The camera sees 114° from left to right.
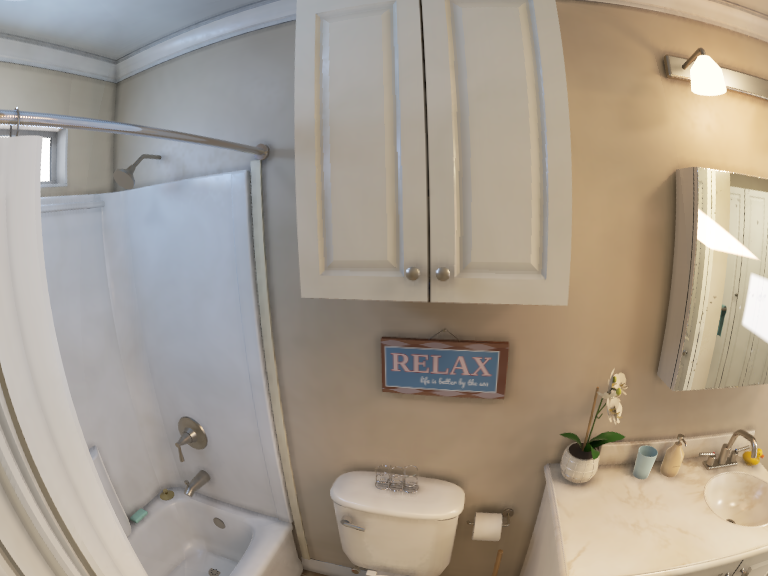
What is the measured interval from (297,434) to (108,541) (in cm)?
89.6

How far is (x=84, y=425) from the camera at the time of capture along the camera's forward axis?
1.209 metres

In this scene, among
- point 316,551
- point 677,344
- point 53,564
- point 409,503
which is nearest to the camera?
point 53,564

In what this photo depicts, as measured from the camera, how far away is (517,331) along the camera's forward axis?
1.126 m

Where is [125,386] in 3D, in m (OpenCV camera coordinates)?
(-1.190, 0.453, 1.466)

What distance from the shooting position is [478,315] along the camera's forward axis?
3.759 feet

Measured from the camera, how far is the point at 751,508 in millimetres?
764

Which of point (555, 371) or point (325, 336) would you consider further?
point (325, 336)

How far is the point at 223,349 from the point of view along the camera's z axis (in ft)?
4.512

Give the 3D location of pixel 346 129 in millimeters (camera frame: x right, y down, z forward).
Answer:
(-83, -353, 809)

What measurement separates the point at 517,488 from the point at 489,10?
1.481 metres

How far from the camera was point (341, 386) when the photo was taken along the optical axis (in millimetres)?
1308

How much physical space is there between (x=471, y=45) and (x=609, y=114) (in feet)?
1.718

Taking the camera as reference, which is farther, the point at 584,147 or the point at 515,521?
the point at 515,521

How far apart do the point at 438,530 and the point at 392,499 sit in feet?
0.634

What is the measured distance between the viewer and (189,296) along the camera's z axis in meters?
1.367

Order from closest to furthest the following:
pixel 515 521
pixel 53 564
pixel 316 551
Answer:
pixel 53 564, pixel 515 521, pixel 316 551

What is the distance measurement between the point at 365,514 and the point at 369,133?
1.170m

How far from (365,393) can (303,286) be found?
0.544 metres

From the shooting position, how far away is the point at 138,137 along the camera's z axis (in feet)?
4.331

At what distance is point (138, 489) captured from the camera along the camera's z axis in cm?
145.3

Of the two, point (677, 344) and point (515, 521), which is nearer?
point (677, 344)

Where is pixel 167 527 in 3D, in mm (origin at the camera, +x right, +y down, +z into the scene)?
(-1093, 1210, 1478)
